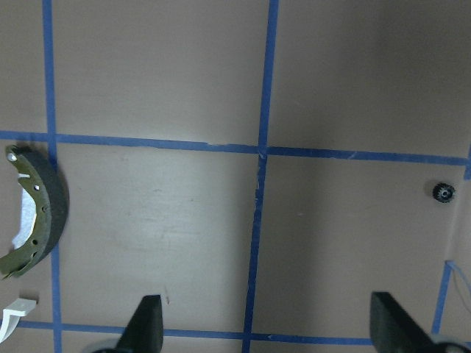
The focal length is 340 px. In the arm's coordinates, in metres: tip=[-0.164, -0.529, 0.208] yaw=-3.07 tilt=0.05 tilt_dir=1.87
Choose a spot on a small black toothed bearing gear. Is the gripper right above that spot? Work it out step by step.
Small black toothed bearing gear: pixel (444, 191)
Going straight down, the gripper lands at: (247, 194)
Gap right in the image ~ 0.226 m
Gap up in the image ~ -0.001 m
Image right, in the arm's axes = (cos(yaw), sin(yaw)) = (cos(-3.07), sin(-3.07)) = (-0.997, -0.072)
Image up, in the arm's axes = (-sin(yaw), cos(yaw)) = (0.072, -0.997)
Move = gap right * image right + gap up * image up = 0.226 * (-0.997, -0.072) + (-0.001) * (0.072, -0.997) = (-0.225, -0.015) m
New position = tip + move = (-0.164, -0.529) + (-0.225, -0.015) = (-0.389, -0.544) m
Distance to move = sqrt((-0.225)**2 + (-0.015)**2) = 0.225 m
Lined up (within 0.02 m)? 0.225 >= 0.02, so no
